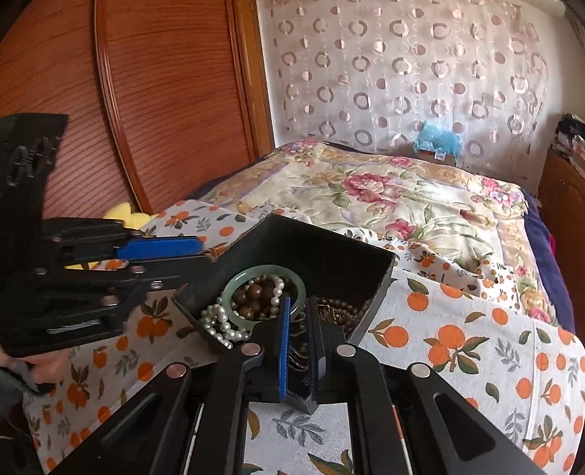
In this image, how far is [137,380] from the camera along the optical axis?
0.527ft

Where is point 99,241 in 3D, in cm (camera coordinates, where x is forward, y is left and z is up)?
(12.3, 13.1, -0.1)

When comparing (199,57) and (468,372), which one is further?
(199,57)

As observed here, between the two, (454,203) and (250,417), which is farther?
(454,203)

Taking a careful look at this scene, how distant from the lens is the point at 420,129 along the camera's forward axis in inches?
60.80

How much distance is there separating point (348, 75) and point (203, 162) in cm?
136.9

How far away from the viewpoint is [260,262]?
0.238m

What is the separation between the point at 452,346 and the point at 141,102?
106.0cm

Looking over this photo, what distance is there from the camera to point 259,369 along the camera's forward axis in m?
0.072

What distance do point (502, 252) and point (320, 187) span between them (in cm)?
76.6

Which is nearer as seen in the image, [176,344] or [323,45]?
[176,344]

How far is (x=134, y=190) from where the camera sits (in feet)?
2.496

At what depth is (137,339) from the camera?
0.647ft

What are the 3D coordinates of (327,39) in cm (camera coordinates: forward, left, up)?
(141.2, -26.7, 159.1)

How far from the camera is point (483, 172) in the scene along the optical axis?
1365 mm

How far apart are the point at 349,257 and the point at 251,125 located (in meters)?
1.250

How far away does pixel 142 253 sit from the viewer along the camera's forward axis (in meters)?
0.134

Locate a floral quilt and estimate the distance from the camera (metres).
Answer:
(380,199), 0.871 metres
